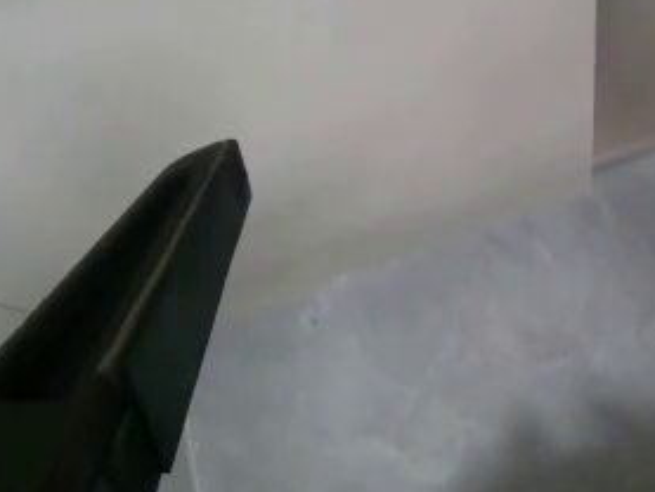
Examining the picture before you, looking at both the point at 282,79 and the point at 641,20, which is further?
the point at 641,20

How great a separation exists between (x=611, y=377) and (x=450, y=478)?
166 mm

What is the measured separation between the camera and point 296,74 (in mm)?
359

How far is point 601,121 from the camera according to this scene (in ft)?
1.96

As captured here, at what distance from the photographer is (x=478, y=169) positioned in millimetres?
523

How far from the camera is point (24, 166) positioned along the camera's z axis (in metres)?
0.38

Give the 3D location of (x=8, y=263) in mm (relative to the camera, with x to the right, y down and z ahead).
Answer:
(-171, 8, 465)

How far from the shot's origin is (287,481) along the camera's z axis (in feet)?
2.33

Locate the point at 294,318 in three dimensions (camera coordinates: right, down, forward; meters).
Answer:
(-0.027, 0.066, 0.746)

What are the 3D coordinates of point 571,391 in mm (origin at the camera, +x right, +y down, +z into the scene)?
(215, 129, 664)

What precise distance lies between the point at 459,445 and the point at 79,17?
510mm

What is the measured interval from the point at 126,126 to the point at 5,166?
5.5 cm

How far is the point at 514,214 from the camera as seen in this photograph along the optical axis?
2.095 ft

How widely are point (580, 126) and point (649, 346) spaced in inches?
10.11

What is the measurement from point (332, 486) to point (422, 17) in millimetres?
479

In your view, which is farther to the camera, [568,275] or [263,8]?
[568,275]

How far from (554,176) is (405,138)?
18.0cm

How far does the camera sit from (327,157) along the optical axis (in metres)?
0.45

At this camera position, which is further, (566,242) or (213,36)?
(566,242)

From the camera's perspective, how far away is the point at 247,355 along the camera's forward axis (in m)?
0.75

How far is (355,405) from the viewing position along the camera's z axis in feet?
2.33
